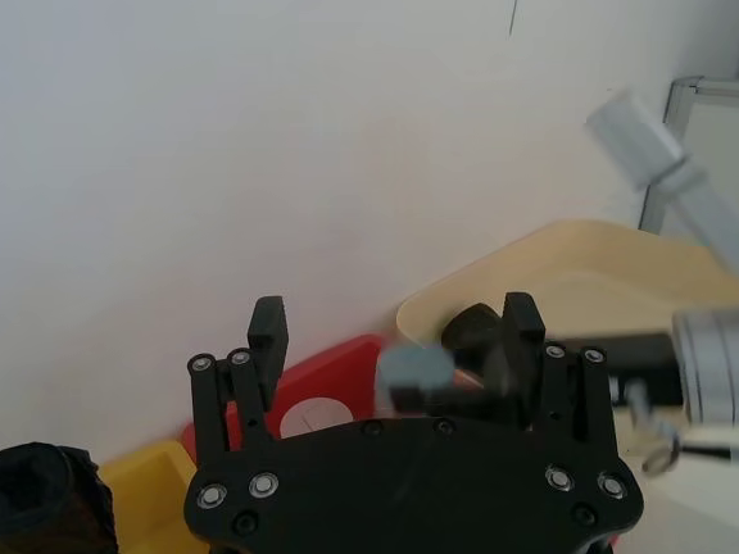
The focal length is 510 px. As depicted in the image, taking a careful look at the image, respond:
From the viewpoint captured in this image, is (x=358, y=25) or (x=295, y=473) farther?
(x=358, y=25)

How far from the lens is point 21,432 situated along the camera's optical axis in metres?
0.289

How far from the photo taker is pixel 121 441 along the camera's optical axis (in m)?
0.334

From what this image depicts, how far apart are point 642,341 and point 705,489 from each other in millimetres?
238

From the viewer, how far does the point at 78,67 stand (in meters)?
0.249

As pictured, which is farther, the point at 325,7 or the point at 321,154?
the point at 321,154

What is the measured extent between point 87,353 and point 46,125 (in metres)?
0.131

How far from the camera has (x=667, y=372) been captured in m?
0.228

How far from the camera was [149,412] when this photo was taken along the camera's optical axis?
342 millimetres

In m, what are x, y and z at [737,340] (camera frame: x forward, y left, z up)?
(0.217, -0.161, -0.028)

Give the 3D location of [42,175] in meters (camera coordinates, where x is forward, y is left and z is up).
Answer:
(0.255, 0.165, 0.052)

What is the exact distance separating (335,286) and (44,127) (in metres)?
0.234

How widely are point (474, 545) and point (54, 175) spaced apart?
10.45 inches

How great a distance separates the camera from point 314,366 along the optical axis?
420 millimetres

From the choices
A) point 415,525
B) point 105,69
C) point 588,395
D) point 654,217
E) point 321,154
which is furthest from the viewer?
point 654,217

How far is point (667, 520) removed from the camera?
36.8 cm

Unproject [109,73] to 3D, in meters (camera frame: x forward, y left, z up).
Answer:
(0.258, 0.134, 0.105)

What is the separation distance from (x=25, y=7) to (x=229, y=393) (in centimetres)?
20.9

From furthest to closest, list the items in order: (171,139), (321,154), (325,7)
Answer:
(321,154) > (325,7) > (171,139)

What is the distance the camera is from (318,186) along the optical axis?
14.71 inches

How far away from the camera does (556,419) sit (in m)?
0.130

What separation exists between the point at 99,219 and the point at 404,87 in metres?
0.236

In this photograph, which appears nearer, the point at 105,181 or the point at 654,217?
the point at 105,181
